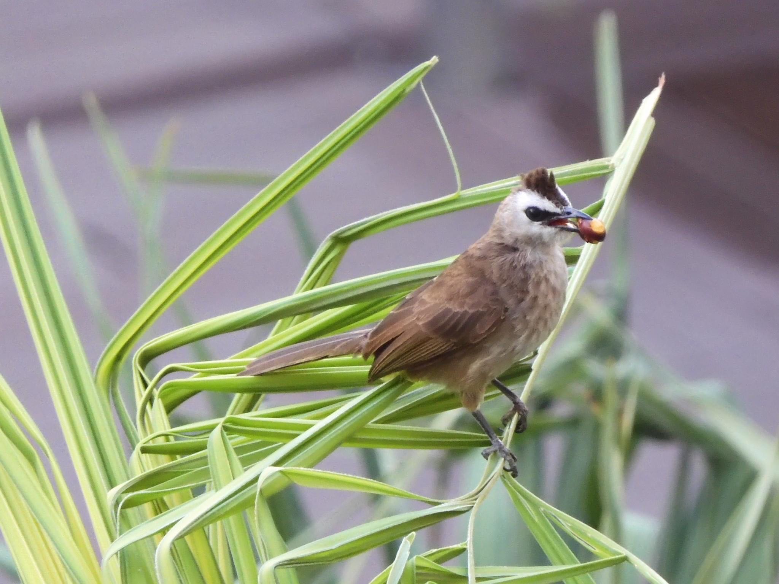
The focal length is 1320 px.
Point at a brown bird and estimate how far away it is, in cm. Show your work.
Pixel: (472, 308)
Edges: (238, 374), (596, 221)
Size in the image = sqrt((596 - 238)^2 + (374 - 221)^2) = 389 px
Actual size ≈ 18.7 cm
Distance from the camera = focal length * actual size / size in the image = 1320 * 18.7 / 389 = 63.5 cm
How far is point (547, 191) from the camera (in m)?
0.619
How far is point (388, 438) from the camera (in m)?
0.517
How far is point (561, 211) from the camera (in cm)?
62.3
